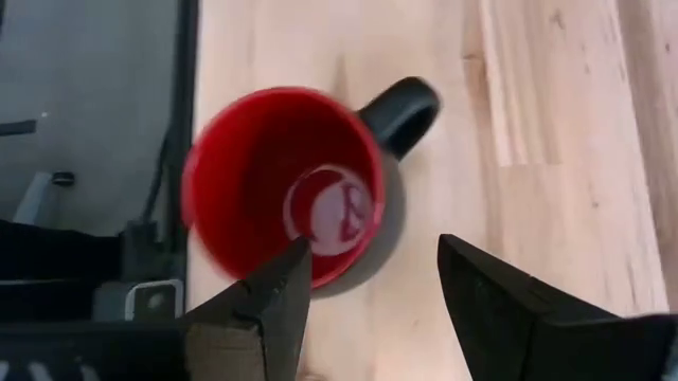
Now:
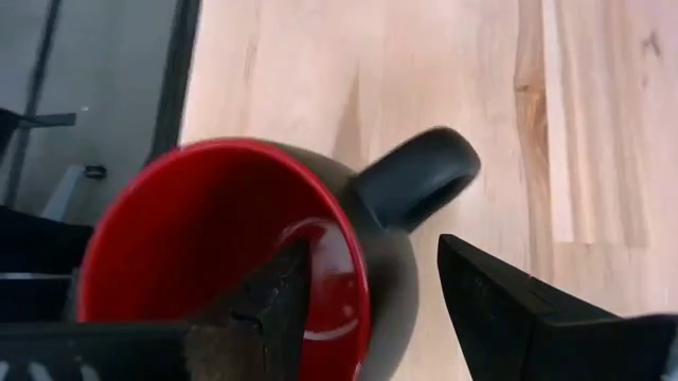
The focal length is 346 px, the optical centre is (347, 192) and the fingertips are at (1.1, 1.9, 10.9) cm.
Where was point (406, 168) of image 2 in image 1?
[396, 103]
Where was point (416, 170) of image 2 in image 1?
[403, 103]
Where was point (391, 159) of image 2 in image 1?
[383, 99]
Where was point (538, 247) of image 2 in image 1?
[487, 172]
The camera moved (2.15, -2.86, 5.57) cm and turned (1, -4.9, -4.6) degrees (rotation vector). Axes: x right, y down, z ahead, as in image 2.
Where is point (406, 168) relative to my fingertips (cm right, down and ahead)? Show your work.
Same point in image 1: (396, 103)
Lens distortion: small
With the camera's turn undone = (396, 103) rotated by (-1, 4.9, 4.6) degrees = (433, 113)
Parallax in y = 113 − 168 = -55 px
Pixels from centre = 113 − 192 = -79 px
Depth = (focal length × move down − pixels from centre × move ahead) / parallax = (346 × (-2.86) − (-79) × 5.57) / (-55) = (-989.56 − (-440.03)) / (-55) = -549.53 / (-55) = 10.0 cm
Right of the camera = (x − centre x) × depth / focal length = (406 − 347) × 10.0 / 346 = 1.7 cm
Down from the camera = (y − centre y) × depth / focal length = (168 − 192) × 10.0 / 346 = -0.7 cm
Offset = (right, down, depth) − fingertips = (1.7, -0.7, 10.0) − (1.1, 1.9, 10.9) = (0.6, -2.6, -0.9) cm
Is that point where the fingertips would close? no
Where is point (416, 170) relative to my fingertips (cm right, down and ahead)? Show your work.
Same point in image 1: (403, 103)
Lens distortion: small
With the camera's turn undone = (403, 103) rotated by (-1, 4.9, 4.6) degrees = (440, 114)
Parallax in y = 114 − 170 = -56 px
Pixels from centre = 114 − 192 = -78 px
Depth = (focal length × move down − pixels from centre × move ahead) / parallax = (346 × (-2.86) − (-78) × 5.57) / (-56) = (-989.56 − (-434.46)) / (-56) = -555.1 / (-56) = 9.9 cm
Right of the camera = (x − centre x) × depth / focal length = (416 − 347) × 9.9 / 346 = 2.0 cm
Down from the camera = (y − centre y) × depth / focal length = (170 − 192) × 9.9 / 346 = -0.6 cm
Offset = (right, down, depth) − fingertips = (2.0, -0.6, 9.9) − (1.1, 1.9, 10.9) = (0.9, -2.5, -1.0) cm
Is that point where the fingertips would close? no
